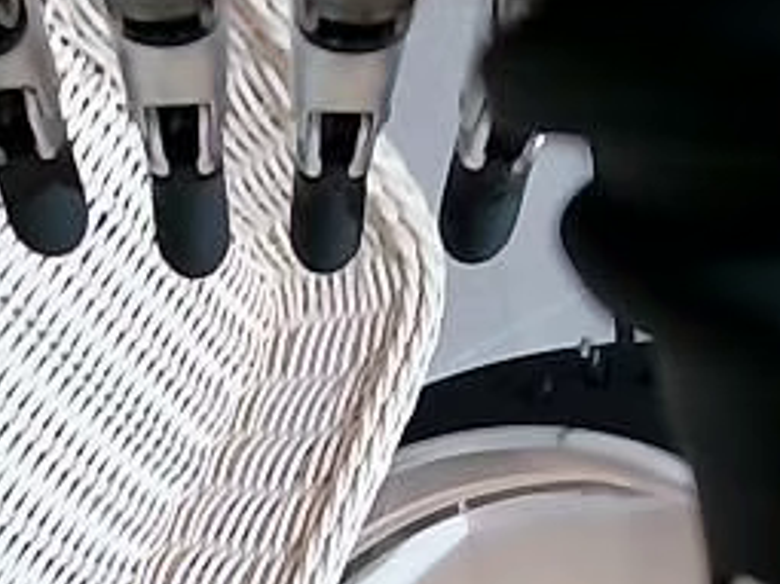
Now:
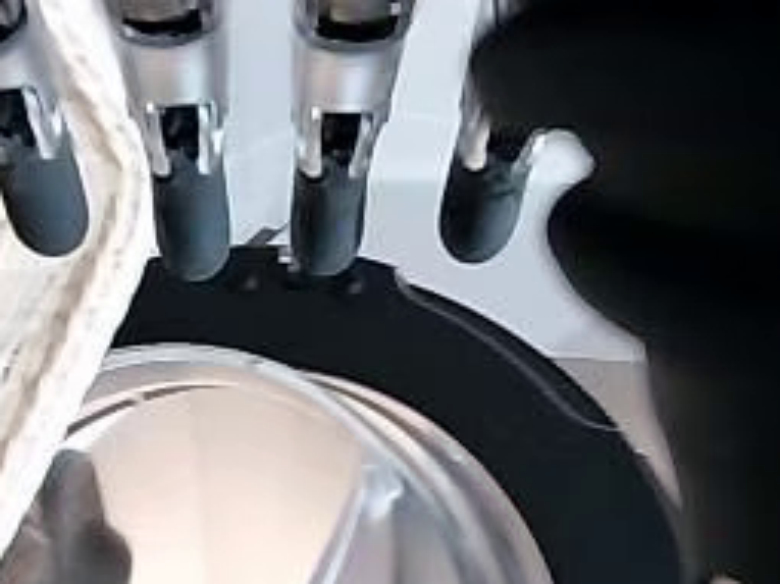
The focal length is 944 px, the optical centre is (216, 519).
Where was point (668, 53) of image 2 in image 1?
on the gripper
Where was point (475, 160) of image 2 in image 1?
on the gripper
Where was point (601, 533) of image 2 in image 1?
out of view
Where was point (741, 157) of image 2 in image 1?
on the gripper
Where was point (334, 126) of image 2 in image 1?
on the gripper
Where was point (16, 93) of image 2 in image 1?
on the gripper
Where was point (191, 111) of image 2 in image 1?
on the gripper
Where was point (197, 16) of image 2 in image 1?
on the gripper
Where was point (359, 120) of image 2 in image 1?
on the gripper
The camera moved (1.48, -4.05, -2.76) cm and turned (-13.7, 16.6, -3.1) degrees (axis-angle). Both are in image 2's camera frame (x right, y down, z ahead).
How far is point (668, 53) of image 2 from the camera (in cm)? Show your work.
In image 1: it moves with the camera, so can't triangulate
Depth ≈ 5.3 cm
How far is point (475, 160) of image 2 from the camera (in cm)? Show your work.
In image 1: it moves with the camera, so can't triangulate
Depth ≈ 14.7 cm
